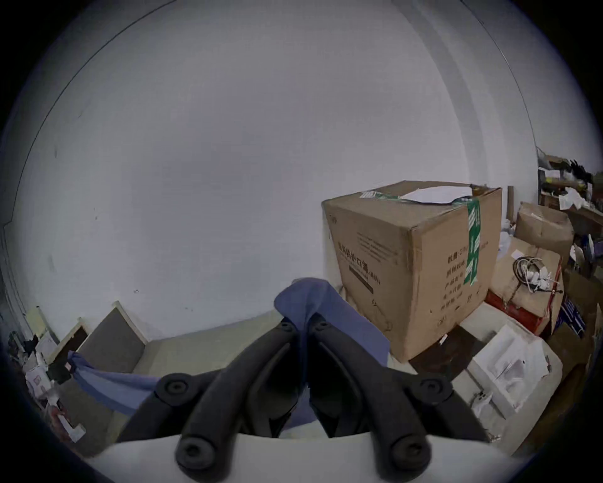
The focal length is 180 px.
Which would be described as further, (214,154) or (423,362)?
(214,154)

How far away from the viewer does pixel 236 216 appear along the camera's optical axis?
2.647ft

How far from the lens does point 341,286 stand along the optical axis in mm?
1000

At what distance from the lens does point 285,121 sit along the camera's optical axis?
0.719 metres

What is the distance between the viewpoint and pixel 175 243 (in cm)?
77.2

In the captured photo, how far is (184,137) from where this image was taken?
2.102 feet

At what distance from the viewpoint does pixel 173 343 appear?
826 mm

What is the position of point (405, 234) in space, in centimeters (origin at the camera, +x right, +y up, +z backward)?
(21.1, 1.5, -32.3)

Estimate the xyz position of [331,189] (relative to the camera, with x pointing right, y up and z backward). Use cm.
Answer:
(15.2, 26.3, -86.1)

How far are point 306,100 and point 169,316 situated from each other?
145.3 centimetres

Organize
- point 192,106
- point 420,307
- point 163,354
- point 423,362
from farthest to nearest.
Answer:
point 163,354, point 192,106, point 423,362, point 420,307

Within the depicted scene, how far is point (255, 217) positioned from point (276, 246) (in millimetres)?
180

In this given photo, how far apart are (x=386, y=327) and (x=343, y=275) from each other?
432 millimetres

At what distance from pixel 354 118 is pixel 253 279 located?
1.008 meters

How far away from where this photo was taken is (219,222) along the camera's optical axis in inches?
31.39

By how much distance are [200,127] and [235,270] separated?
0.745 meters

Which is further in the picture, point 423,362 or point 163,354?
point 163,354

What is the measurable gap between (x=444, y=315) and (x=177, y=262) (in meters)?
1.179

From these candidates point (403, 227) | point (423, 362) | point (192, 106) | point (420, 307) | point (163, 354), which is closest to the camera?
point (403, 227)

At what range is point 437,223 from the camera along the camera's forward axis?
1.001 feet

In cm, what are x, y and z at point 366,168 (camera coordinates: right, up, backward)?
(34.4, 39.0, -86.0)

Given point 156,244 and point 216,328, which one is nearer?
point 156,244

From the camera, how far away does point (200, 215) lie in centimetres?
76.9
